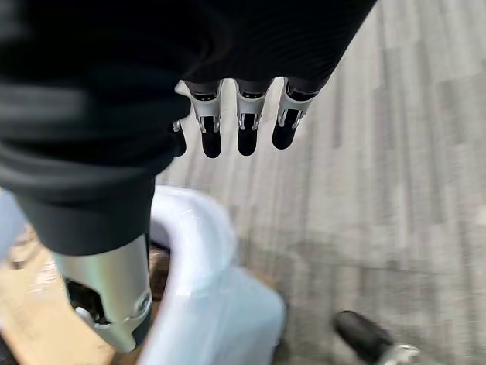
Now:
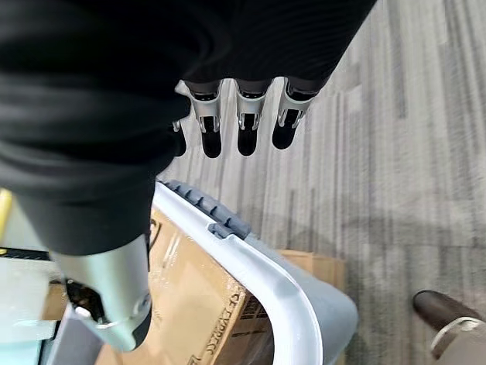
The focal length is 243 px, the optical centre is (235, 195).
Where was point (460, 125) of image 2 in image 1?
[383, 159]
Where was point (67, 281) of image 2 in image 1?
on the gripper
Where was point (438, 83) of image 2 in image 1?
[368, 121]
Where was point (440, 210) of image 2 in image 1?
[362, 234]
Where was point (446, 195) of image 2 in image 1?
[368, 221]
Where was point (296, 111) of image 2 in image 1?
on the gripper
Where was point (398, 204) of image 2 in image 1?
[327, 226]
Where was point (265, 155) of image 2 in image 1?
[213, 168]
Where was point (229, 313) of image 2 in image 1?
hidden
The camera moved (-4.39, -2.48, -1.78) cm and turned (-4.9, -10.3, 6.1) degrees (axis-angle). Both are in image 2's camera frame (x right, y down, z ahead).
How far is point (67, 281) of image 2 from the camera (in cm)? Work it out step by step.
Match in image 1: it moves with the camera, so can't triangulate
Estimated depth ≈ 7.2 cm
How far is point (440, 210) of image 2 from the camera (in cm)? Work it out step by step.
Match in image 1: (362, 234)
Lens distortion: small
With the camera's turn undone = (362, 234) rotated by (4.9, 10.3, -6.1) degrees = (426, 199)
Parallax in x = 426 - 440 = -14 px
Pixels from centre = 426 - 235 = 191 px
Depth = (focal length × move right - pixels from centre × move ahead) / parallax = (243 × (-4.39) - 191 × (-1.78)) / (-14) = (-1066.77 - (-339.98)) / (-14) = -726.79 / (-14) = 51.9 cm
